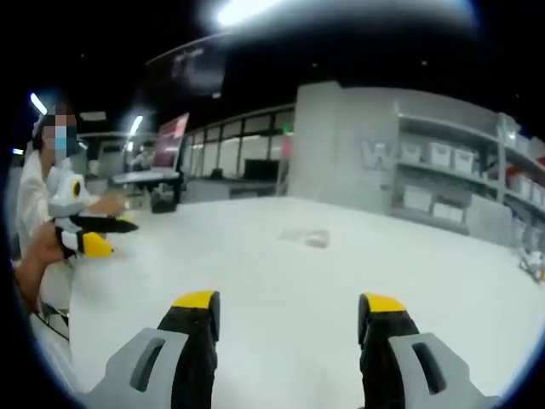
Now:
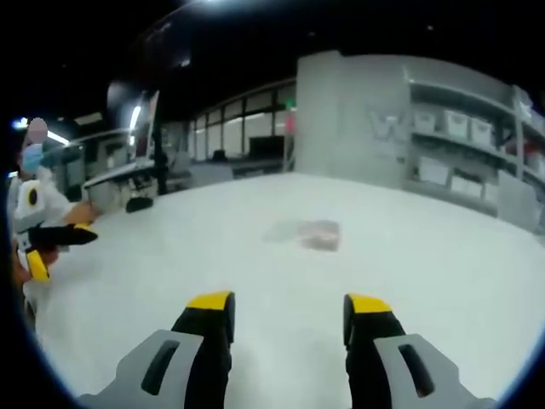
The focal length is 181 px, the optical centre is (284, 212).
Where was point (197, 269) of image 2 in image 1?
[239, 252]
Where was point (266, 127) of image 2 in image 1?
[261, 150]
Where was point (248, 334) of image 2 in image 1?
[282, 280]
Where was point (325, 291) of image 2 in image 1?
[321, 265]
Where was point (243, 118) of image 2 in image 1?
[240, 139]
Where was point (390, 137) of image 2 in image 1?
[378, 167]
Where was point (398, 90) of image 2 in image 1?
[387, 123]
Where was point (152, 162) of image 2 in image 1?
[177, 174]
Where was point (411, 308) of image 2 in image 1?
[374, 276]
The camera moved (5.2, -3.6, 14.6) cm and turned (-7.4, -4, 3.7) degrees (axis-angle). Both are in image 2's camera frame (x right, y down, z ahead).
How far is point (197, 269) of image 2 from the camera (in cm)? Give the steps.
Same point in image 1: (239, 252)
Lens distortion: too large to triangulate
Depth ~ 21.0 cm
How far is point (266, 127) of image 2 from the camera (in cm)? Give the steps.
Same point in image 1: (261, 150)
Lens distortion: too large to triangulate
Depth ~ 385.5 cm
